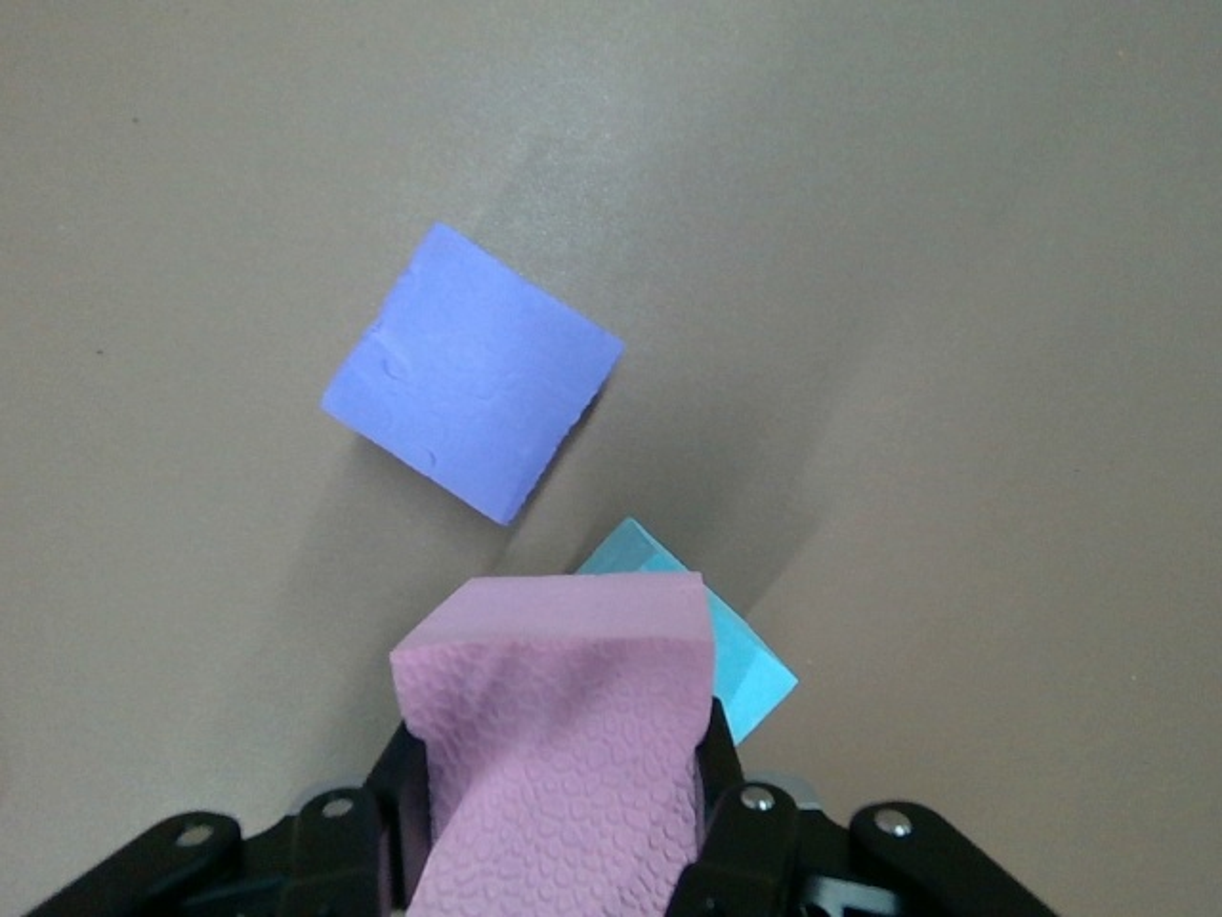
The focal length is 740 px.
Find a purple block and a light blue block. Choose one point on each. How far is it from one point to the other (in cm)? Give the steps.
Purple block: at (474, 373), depth ≈ 19.5 cm
Light blue block: at (741, 669), depth ≈ 21.2 cm
Gap in the image plane ≈ 11.1 cm
Depth gap = 21.2 − 19.5 = 1.7 cm
Total distance = √(gap in the image plane² + depth gap²) = √(11.1² + 1.7²) = 11.2 cm
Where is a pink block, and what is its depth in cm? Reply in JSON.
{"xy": [566, 738], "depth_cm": 13.5}
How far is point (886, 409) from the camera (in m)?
0.268
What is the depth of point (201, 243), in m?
0.238
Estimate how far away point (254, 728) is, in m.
0.256
